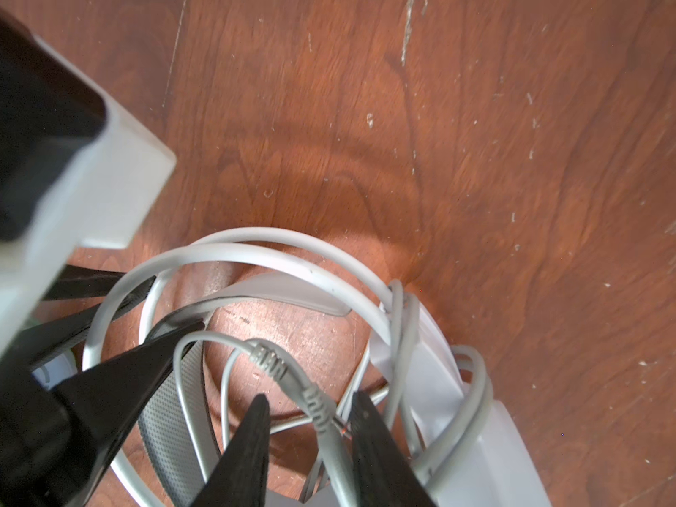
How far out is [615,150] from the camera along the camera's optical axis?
0.432 feet

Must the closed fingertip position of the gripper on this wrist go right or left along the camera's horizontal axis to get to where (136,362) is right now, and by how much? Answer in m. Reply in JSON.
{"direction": "left", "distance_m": 0.067}

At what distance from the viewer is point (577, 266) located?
145 millimetres

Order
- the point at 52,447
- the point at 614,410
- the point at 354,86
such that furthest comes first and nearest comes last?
the point at 614,410 > the point at 354,86 > the point at 52,447

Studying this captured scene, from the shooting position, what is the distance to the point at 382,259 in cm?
15.3

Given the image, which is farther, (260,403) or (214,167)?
(214,167)

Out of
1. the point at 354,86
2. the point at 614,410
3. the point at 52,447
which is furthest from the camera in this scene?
the point at 614,410

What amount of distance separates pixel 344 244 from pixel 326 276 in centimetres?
5.8

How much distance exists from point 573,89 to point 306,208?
0.404 ft

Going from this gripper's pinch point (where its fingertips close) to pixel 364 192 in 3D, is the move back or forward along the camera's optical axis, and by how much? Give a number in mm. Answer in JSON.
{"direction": "forward", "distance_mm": 50}

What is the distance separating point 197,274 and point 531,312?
0.182 m

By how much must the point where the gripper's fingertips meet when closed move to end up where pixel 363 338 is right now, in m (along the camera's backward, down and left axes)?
(-0.072, -0.003, -0.024)

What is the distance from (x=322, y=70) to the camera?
132 mm

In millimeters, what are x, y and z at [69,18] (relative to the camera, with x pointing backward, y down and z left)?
(-134, -116, 142)

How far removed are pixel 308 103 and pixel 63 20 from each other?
0.456 ft

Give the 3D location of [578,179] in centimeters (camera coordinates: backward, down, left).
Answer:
(-13.6, -3.1, -10.4)

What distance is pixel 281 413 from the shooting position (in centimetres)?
18.7

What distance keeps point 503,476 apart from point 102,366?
0.448 feet

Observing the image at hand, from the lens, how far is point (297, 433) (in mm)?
190

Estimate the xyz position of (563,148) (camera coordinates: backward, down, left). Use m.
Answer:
(-0.133, -0.043, -0.096)

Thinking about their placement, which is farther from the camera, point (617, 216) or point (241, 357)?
point (241, 357)

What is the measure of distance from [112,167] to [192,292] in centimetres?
13.9

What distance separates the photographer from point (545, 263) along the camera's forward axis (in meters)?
0.146

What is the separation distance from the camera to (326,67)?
5.17 inches

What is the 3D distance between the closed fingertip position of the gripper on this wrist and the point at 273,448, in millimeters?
131

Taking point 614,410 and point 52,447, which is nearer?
point 52,447

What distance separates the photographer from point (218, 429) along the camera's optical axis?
0.640ft
